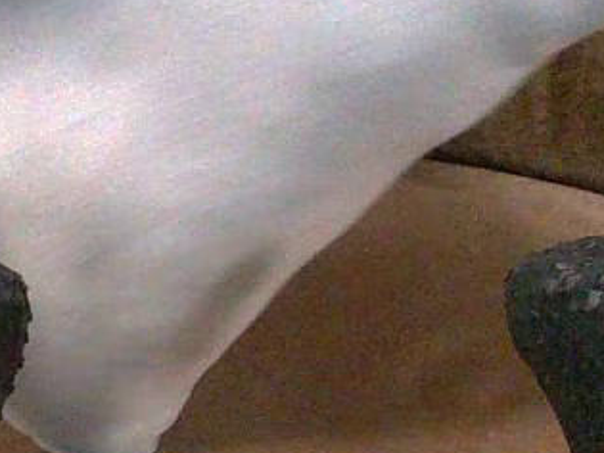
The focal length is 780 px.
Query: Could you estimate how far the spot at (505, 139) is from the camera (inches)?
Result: Roughly 21.5 in from the viewpoint.
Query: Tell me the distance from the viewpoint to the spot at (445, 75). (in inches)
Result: Around 7.2 in.
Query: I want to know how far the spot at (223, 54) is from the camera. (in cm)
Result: 17.9 cm from the camera.
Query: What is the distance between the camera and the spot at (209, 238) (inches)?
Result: I'd say 8.2 in.
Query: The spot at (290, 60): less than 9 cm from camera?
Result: no
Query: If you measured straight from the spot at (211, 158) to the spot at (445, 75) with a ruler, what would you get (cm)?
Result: Around 5.9 cm, point to point.
